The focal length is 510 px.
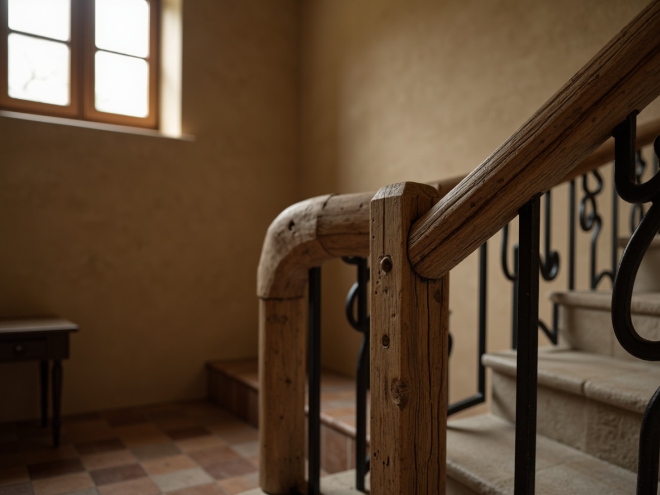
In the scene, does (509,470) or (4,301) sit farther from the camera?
(4,301)

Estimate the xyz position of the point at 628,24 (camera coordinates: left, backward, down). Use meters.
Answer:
(-0.38, -0.65, -0.29)

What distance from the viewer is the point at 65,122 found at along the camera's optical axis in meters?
3.46

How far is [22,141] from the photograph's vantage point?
10.7ft

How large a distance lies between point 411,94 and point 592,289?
1827 mm

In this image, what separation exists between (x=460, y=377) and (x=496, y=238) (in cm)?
85

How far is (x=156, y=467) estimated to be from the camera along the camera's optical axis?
2.55 meters

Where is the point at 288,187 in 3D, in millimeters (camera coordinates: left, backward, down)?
(354, -4395, -517)

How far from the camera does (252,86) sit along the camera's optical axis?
13.7 feet

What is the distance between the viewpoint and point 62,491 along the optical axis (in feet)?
7.35

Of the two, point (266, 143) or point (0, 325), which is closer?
point (0, 325)

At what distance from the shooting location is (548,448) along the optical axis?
1.36 metres

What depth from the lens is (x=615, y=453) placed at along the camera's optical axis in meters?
1.25

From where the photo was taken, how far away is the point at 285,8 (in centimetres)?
434

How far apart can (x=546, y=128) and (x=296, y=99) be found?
12.9 feet

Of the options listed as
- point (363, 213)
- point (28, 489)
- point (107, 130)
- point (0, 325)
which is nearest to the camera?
point (363, 213)

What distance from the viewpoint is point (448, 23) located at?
3043 millimetres

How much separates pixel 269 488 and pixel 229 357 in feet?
8.92

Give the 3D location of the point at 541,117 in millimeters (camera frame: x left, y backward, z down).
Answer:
(-299, -719, -184)

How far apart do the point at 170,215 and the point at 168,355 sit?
1042mm

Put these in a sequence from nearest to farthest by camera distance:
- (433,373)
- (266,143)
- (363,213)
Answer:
(433,373) → (363,213) → (266,143)

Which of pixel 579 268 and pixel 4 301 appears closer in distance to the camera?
pixel 579 268

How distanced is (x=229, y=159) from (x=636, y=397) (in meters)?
3.43
